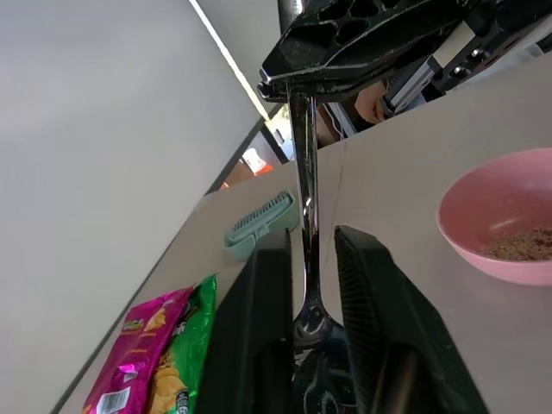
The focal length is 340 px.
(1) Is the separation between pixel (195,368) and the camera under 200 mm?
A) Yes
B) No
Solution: B
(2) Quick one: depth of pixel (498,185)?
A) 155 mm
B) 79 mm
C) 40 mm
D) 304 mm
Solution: D
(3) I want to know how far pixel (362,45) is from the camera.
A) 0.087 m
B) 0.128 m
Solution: A
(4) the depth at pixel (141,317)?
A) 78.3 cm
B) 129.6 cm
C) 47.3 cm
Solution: C
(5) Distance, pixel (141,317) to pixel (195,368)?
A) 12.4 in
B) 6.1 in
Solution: B
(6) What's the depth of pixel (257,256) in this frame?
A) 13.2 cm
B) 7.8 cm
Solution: B
